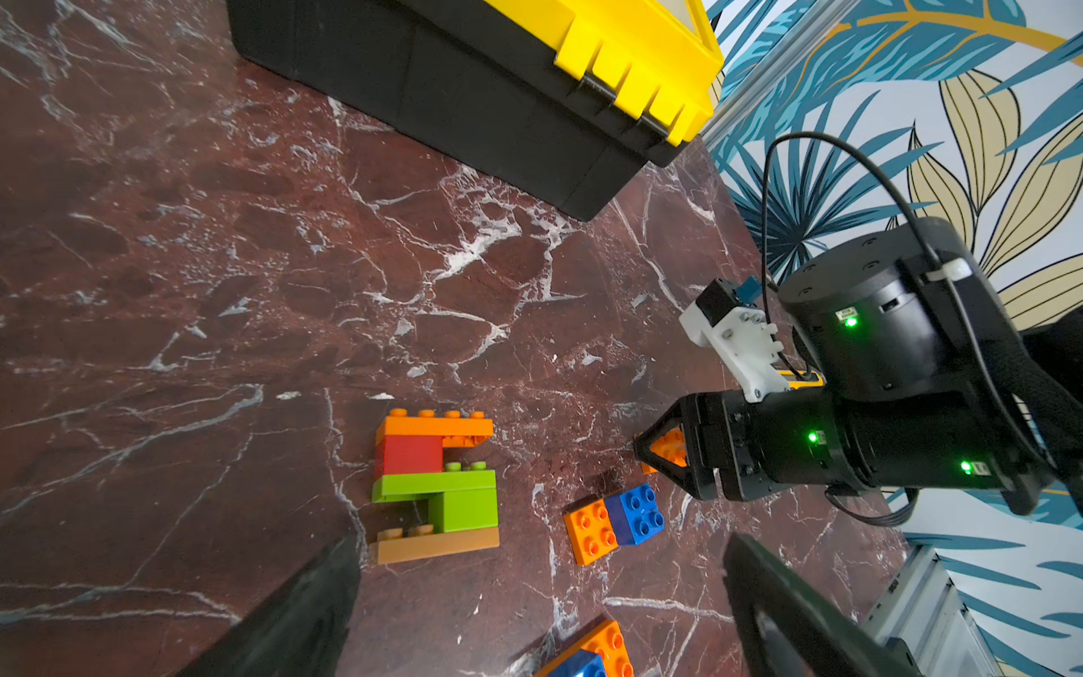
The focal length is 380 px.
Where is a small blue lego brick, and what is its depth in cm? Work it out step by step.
Position in the image: (637, 520)
Edge pixels: (613, 524), (658, 508)
Span in pixels = √((658 - 613)² + (524 - 508)²) = 48 px
Real span ≈ 3.6 cm
Distance from the camera = focal length × real span / span in pixels = 380 × 3.6 / 48 = 28.5 cm
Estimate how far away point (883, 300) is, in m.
0.166
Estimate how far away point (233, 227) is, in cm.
23.5
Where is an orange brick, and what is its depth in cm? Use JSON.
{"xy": [588, 525], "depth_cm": 26.5}
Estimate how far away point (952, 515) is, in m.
0.526
